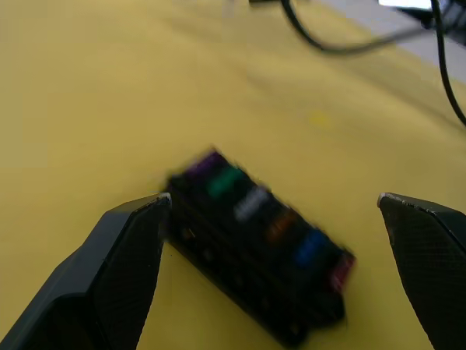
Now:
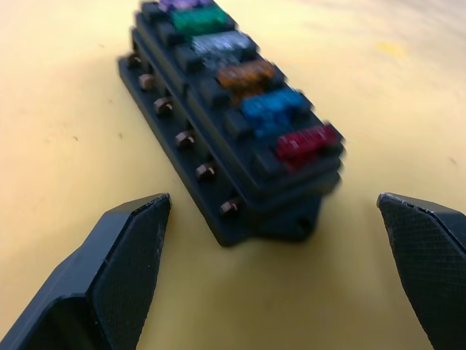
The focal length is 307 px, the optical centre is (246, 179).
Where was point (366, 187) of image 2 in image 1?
hidden
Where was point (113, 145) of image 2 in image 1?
hidden
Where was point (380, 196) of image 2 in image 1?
on the gripper
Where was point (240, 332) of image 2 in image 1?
out of view
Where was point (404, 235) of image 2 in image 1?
on the gripper
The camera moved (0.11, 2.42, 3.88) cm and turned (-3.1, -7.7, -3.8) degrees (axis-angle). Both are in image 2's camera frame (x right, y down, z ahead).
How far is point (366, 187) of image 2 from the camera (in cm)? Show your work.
Same point in image 1: hidden, so can't triangulate
Depth by eye ≈ 11.9 cm
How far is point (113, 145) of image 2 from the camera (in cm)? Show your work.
Same point in image 1: hidden, so can't triangulate
Depth by eye ≈ 11.5 cm
